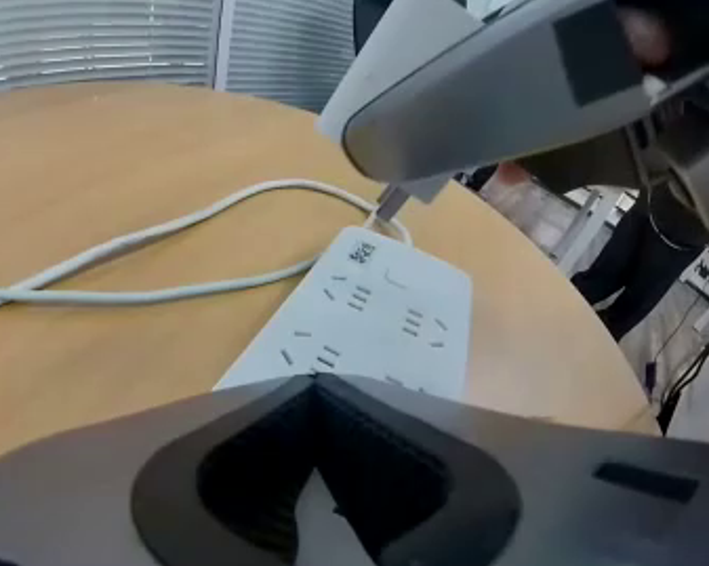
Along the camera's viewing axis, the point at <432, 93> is 2.4 inches out.
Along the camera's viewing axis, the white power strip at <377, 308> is 6.3 inches out.
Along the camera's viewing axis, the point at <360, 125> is 3.0 inches out.
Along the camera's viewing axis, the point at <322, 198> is 10.9 inches out.
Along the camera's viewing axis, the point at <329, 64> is 33.7 inches out.
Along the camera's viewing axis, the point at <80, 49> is 14.4 inches out.
